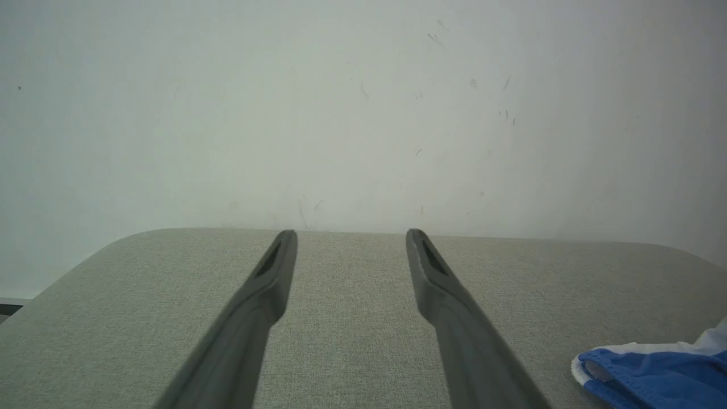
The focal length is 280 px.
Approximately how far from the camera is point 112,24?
46.3 centimetres

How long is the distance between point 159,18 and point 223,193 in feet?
1.072

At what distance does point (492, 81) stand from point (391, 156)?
231 mm

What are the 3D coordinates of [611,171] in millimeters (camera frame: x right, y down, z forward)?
(548, -55, 600)

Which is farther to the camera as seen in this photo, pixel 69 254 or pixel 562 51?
pixel 69 254

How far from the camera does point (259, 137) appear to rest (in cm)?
54.5

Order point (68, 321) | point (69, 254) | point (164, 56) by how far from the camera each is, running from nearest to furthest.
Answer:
point (68, 321), point (164, 56), point (69, 254)

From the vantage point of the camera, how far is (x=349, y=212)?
613mm

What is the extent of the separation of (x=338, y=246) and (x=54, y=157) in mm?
624

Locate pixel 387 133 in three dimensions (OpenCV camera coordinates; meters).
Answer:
(0.050, -0.124, 0.550)

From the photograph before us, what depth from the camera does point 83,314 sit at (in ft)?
0.909

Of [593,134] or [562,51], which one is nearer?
[562,51]

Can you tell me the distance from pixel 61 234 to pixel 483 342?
903 millimetres

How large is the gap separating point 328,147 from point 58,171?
1.852 ft

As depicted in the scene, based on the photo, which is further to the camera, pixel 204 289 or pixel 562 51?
pixel 562 51

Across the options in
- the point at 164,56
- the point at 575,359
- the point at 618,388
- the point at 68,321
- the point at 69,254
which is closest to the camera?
the point at 618,388

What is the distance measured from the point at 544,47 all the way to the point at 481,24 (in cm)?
12.8

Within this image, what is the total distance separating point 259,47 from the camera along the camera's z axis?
48.7 cm

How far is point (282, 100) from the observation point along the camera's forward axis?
20.50 inches

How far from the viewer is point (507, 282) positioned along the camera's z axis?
352mm

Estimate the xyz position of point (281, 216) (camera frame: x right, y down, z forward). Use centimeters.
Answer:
(-17.3, 4.2, 61.3)

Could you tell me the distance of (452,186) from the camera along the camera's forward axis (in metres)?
0.598

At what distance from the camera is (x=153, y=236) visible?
1.481 ft
